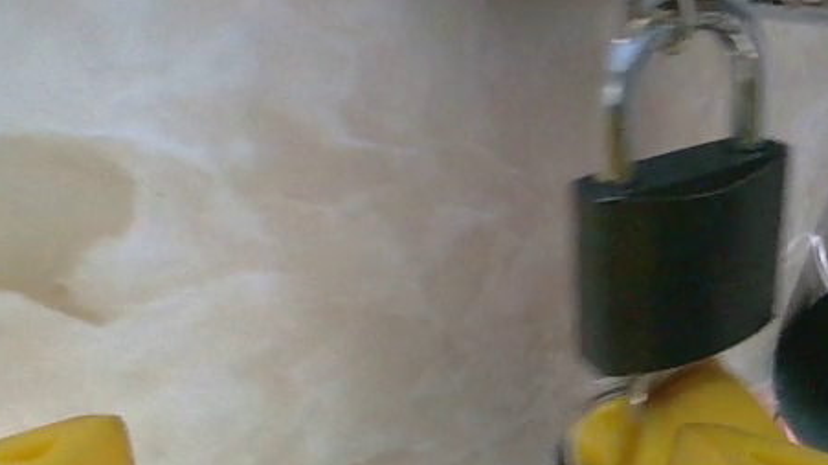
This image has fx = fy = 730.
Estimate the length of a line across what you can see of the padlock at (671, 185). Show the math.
True size ≈ 3.0 cm
Opposite edges: (575, 188), (784, 183)
Size in pixels = sqrt((784 - 575)^2 + (188 - 183)^2) = 209 px
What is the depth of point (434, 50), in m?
0.143
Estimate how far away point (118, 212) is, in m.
0.109
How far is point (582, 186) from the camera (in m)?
0.098
